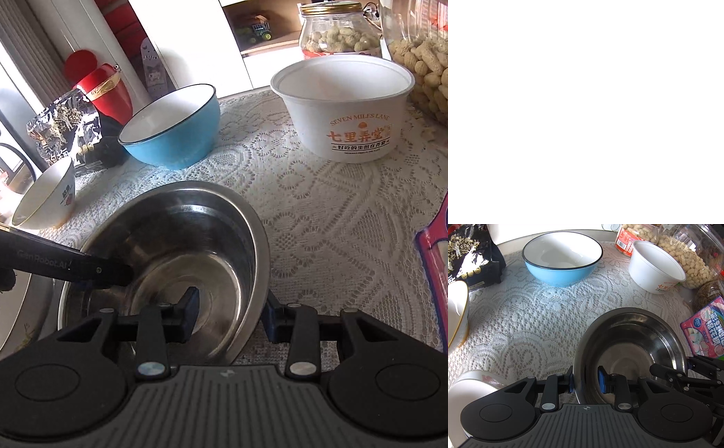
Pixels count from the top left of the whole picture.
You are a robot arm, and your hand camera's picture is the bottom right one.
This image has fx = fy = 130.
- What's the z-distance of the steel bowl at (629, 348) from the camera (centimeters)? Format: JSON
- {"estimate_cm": 18.5}
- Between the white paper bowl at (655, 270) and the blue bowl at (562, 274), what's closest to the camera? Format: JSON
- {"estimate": "blue bowl"}
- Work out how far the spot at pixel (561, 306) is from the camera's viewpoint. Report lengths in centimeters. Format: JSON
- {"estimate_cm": 21.3}
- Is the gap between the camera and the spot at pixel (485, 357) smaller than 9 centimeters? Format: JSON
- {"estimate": false}
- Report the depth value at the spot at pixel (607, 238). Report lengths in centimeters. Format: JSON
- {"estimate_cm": 112.0}
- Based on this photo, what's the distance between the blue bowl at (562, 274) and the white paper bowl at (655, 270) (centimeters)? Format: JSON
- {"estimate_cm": 17.3}
